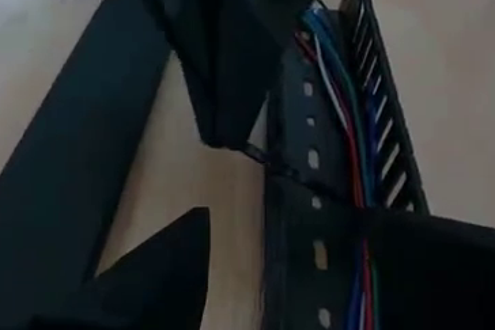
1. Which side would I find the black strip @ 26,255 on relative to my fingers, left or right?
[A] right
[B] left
[B] left
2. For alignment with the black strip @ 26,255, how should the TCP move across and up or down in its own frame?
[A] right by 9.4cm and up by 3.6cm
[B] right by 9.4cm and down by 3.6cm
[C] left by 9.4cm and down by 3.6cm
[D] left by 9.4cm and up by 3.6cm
[C] left by 9.4cm and down by 3.6cm
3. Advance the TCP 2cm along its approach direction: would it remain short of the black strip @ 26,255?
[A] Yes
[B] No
[A] Yes
